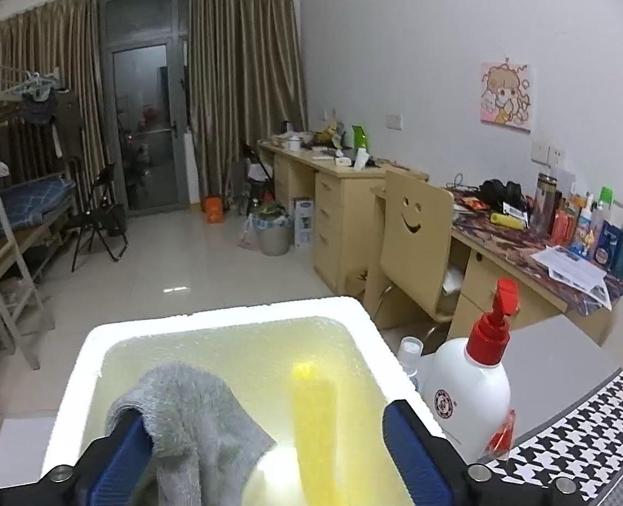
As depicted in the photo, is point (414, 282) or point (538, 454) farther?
point (414, 282)

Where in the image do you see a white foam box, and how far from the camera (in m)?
(223,317), 0.198 m

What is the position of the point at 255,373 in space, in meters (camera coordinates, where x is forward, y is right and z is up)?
(0.206, -0.036, -0.078)

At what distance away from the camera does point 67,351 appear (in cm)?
136.3

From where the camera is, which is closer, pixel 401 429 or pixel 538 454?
pixel 401 429

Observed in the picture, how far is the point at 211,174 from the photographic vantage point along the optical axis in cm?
335.7

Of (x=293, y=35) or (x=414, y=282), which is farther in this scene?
(x=293, y=35)

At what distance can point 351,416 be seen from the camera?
17.9cm

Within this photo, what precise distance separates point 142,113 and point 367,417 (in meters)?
3.76

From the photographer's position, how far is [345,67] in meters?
2.53

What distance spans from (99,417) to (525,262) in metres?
0.91

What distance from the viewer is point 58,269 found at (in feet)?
7.24

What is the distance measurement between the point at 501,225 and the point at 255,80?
3.01 metres

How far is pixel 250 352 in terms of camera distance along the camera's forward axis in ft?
0.66

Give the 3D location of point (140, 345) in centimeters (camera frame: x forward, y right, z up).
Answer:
(17.7, -10.2, -5.3)

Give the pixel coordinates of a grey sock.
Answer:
[196, 440]

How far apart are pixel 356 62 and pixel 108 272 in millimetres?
2500

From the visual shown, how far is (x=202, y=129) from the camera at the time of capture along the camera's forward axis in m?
3.17

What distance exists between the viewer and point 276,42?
3099mm
